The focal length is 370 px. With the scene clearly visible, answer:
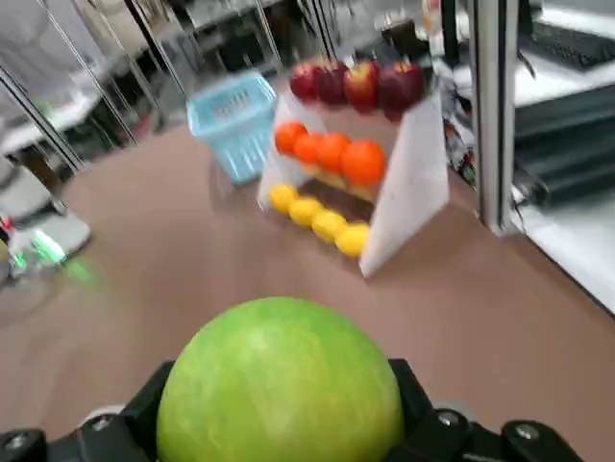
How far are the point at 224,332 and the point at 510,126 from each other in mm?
553

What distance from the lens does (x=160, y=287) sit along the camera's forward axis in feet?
2.544

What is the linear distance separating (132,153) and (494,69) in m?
1.381

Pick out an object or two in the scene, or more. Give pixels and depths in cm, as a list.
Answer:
- green apple (280,386): 9.7 cm

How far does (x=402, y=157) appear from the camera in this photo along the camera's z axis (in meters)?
0.597

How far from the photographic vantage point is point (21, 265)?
2.892 feet

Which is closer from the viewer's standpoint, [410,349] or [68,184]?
[410,349]

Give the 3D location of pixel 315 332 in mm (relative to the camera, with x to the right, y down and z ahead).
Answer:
(2, 30, 112)

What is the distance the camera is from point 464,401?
0.436 meters

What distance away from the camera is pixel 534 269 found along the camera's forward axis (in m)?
0.537

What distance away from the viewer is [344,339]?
0.114m

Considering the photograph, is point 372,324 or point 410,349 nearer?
point 410,349

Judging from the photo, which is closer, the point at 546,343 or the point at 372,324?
the point at 546,343

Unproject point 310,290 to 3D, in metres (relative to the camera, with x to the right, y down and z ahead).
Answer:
(0.004, 0.099, 0.644)

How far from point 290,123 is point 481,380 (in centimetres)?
58.7

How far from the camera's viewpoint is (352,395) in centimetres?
10.1

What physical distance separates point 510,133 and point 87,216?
3.844 feet

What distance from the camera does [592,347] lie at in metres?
0.436
